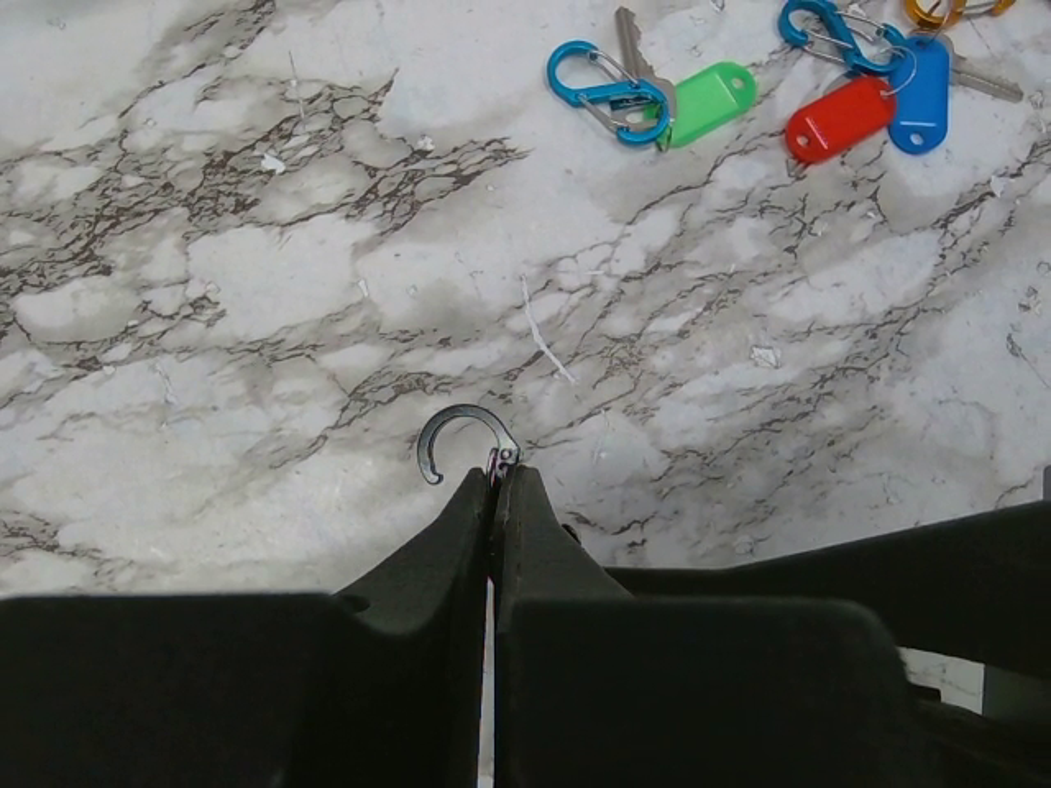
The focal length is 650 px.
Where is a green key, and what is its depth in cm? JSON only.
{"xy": [710, 102], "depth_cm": 24.5}
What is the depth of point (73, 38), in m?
0.231
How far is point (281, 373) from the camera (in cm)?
22.1
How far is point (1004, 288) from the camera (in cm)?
24.7
